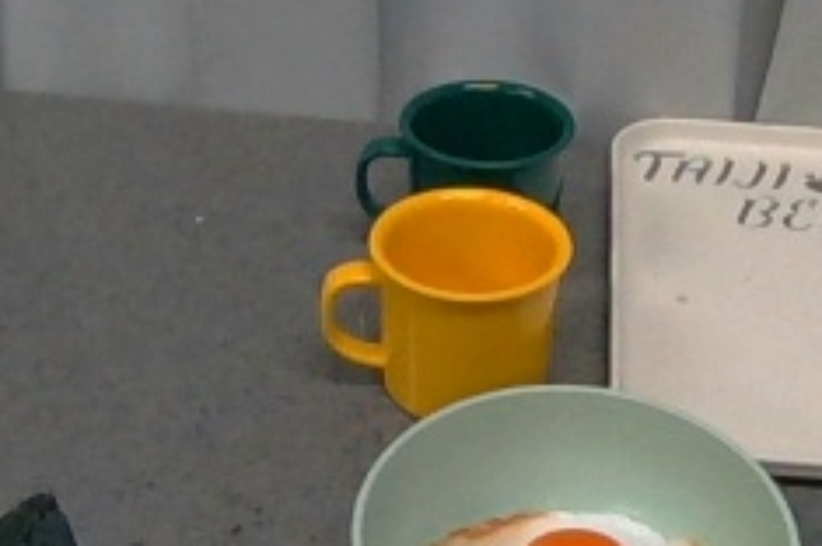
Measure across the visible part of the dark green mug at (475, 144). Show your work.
Real span ≈ 9.4 cm
Edges: (360, 151), (573, 139)
Span in the image = √((573 − 360)² + (151 − 139)²) = 213 px
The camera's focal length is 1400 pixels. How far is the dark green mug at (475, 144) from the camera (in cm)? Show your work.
Distance = focal length × real span / span in the image = 1400 × 9.4 / 213 = 61.8 cm
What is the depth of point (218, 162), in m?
0.719
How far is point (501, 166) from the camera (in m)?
0.577
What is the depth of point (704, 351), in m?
0.594
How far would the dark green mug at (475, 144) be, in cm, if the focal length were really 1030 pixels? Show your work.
Distance = focal length × real span / span in the image = 1030 × 9.4 / 213 = 45.5 cm
